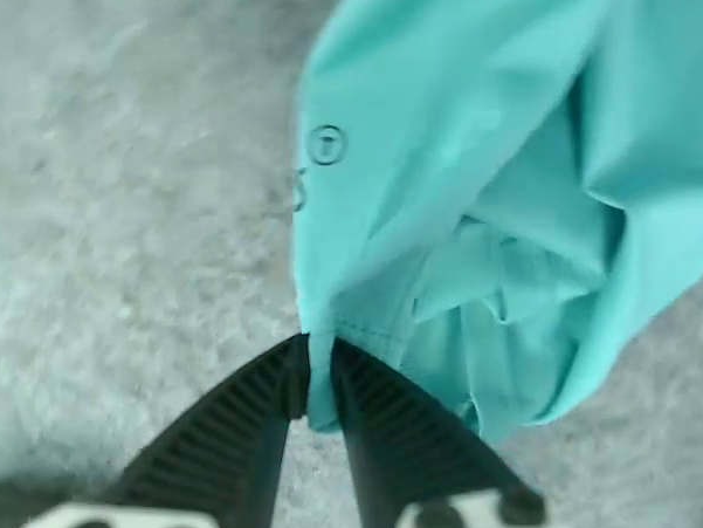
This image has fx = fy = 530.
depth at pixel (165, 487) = 8.3 cm
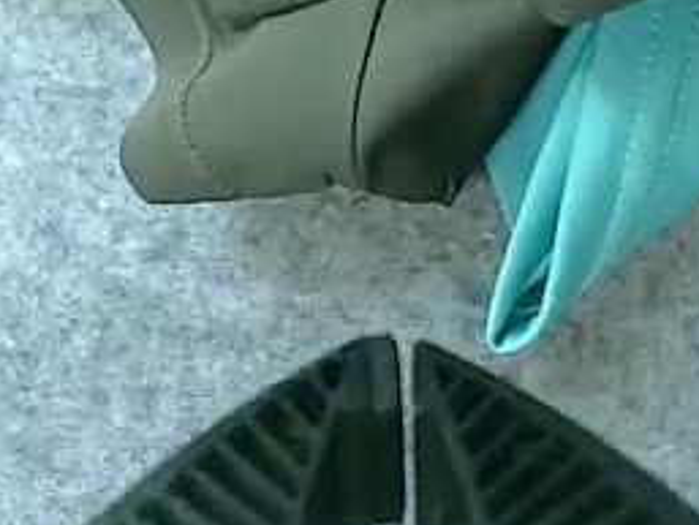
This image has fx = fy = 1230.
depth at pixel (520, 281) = 19.2 cm
